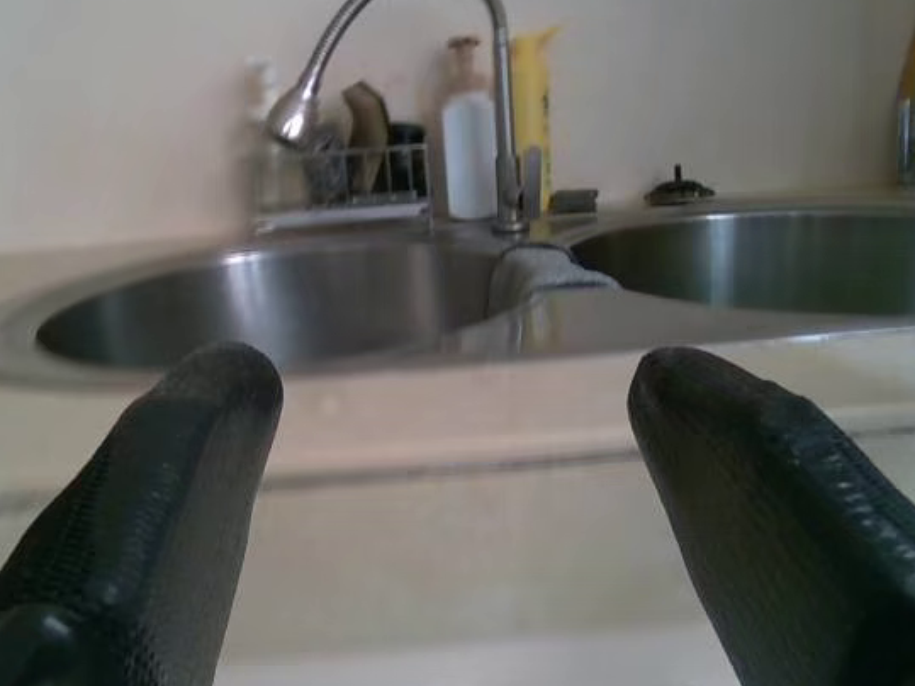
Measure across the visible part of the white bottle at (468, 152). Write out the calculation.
Physical span ≈ 18.9 cm
Opposite edges: (466, 37), (470, 217)
Span in pixels = √((470 − 466)² + (217 − 37)²) = 180 px
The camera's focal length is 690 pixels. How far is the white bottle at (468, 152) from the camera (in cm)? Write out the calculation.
Depth = focal length × physical span / span in pixels = 690 × 18.9 / 180 = 72.4 cm
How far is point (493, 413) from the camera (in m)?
0.275
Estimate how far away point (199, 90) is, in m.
0.774
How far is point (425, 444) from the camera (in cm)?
25.6
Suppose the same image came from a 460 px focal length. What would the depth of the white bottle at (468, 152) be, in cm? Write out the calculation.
Depth = focal length × physical span / span in pixels = 460 × 18.9 / 180 = 48.3 cm
